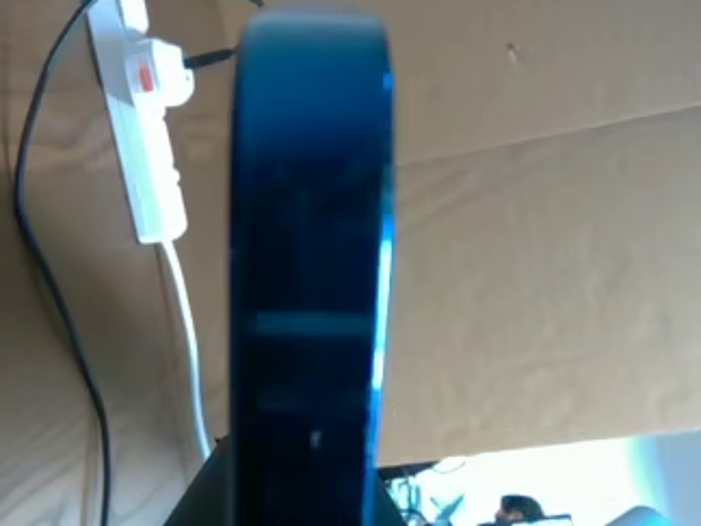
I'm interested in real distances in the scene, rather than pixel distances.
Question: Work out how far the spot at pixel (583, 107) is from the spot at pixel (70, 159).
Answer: approx. 65.8 cm

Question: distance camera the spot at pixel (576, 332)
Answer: approx. 94.2 cm

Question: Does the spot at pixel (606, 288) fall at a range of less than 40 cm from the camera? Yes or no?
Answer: no

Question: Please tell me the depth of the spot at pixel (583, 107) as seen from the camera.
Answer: approx. 88.7 cm

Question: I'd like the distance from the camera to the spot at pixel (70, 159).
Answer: approx. 44.6 cm

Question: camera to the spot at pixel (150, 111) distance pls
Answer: approx. 52.2 cm

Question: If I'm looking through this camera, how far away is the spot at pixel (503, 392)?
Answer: approx. 97.3 cm

